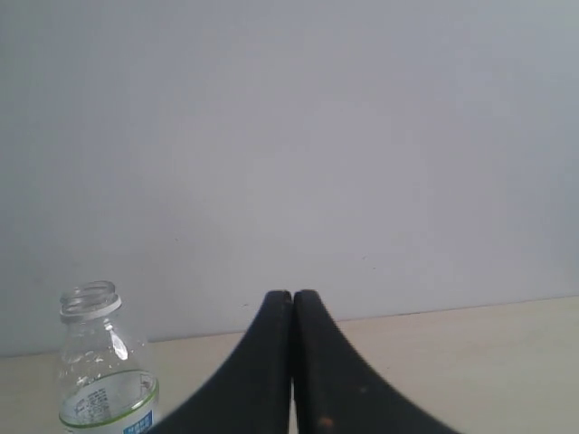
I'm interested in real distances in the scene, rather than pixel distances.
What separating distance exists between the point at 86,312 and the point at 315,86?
16.89 inches

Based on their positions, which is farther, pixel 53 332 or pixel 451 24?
pixel 53 332

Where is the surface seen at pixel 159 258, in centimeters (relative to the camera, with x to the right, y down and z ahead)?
(-20.3, 9.2, 70.7)

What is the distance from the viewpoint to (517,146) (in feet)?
2.130

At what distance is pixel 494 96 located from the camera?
62.7 cm

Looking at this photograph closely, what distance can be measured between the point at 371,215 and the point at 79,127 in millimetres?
448

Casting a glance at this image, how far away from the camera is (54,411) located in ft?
1.911

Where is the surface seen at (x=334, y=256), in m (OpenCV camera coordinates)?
(0.073, 0.088, 0.702)

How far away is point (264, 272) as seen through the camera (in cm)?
71.2

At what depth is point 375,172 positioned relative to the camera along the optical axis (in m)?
0.661

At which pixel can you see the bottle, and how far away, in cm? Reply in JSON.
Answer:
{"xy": [98, 371], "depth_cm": 32.3}

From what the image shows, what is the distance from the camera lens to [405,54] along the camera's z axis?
0.610 metres

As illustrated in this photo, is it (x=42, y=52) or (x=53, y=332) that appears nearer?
(x=42, y=52)

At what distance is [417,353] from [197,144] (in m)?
0.424

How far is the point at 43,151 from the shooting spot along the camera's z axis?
2.157 feet

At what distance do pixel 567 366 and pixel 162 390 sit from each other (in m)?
0.511

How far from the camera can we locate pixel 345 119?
2.092 ft
